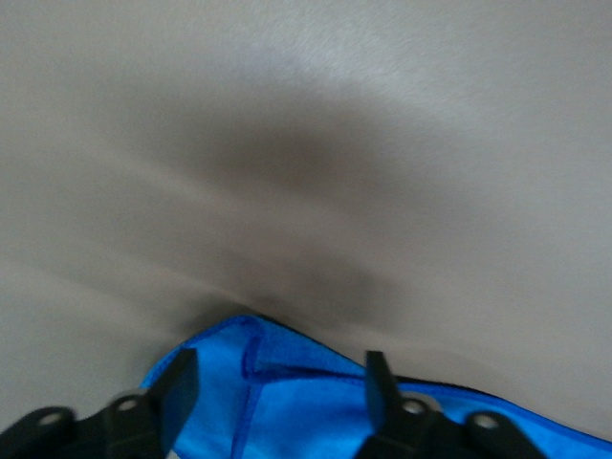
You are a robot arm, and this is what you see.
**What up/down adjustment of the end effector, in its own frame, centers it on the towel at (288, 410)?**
down 4 cm

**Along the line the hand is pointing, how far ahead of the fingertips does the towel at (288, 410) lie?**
roughly 4 cm

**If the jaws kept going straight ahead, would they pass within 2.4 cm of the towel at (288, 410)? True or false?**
false

